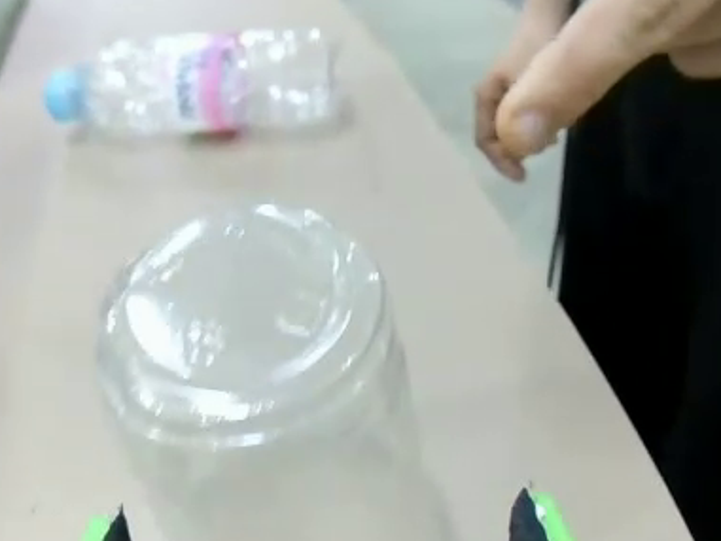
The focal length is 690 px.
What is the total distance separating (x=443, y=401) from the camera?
0.763 ft

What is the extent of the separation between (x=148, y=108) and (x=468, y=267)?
202 millimetres

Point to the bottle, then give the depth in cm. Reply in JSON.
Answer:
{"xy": [192, 82], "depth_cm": 34.7}

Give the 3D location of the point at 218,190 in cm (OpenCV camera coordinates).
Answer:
(-6.9, -4.0, 33.5)

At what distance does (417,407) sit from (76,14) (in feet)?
1.701

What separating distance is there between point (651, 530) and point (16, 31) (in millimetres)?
631

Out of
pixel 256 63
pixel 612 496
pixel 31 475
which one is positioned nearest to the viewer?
pixel 612 496

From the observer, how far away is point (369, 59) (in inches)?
16.67

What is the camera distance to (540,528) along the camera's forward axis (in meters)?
0.121

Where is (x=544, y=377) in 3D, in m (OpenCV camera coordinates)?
(0.065, 0.036, 0.236)

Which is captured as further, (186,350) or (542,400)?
(542,400)

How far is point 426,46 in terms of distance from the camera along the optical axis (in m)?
2.322

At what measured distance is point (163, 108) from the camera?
361mm

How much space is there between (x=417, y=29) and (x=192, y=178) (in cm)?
224.0

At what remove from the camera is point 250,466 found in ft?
0.377

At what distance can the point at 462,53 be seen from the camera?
2.298 m

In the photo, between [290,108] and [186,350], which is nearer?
[186,350]

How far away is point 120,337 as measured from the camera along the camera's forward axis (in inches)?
4.78

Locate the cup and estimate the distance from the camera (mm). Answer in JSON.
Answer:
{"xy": [267, 441], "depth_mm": 113}
